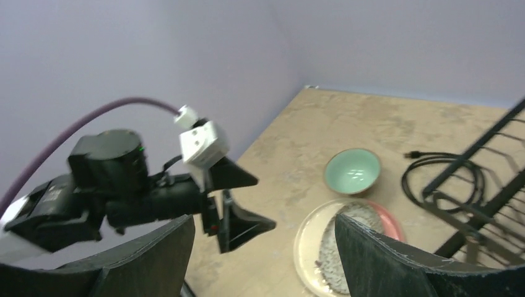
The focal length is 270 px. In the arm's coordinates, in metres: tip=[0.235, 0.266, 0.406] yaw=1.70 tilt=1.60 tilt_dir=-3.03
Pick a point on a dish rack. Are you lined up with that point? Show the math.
Dish rack: at (485, 244)
Spot straight below the gripper: below the picture
Error right in the picture: about 0.127 m
Error up in the picture: about 0.026 m
Picture right, in the arm's axes = (cos(yaw), sin(yaw)) = (cos(1.70), sin(1.70)) = (-0.129, 0.992)
Picture up, in the arm's axes = (-sin(yaw), cos(yaw)) = (-0.992, -0.129)
Move = error right * picture right + error up * picture up = 0.127 * (-0.129, 0.992) + 0.026 * (-0.992, -0.129) = (-0.042, 0.123) m
Goal = tip + move = (0.235, 0.266) + (-0.042, 0.123) = (0.193, 0.389) m
Distance to move = sqrt((-0.042)^2 + 0.123^2) = 0.130 m
Lined up (within 0.02 m)? 0.130 >= 0.02, so no
